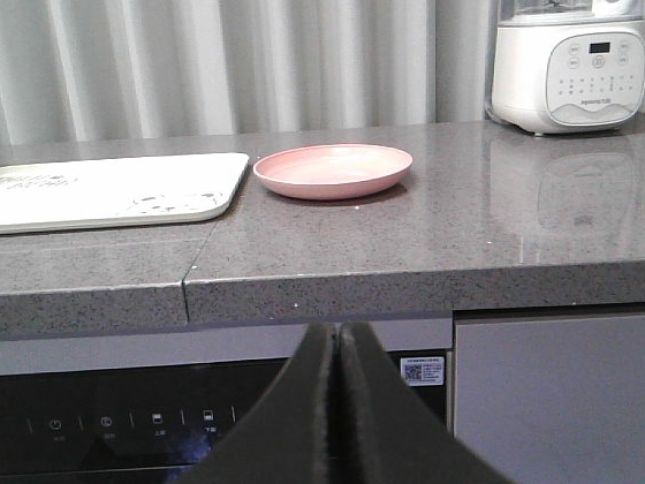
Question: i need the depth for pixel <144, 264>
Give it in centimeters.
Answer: approx. 51.1 centimetres

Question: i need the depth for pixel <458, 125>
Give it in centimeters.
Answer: approx. 101.6 centimetres

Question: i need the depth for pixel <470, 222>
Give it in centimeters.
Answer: approx. 55.6 centimetres

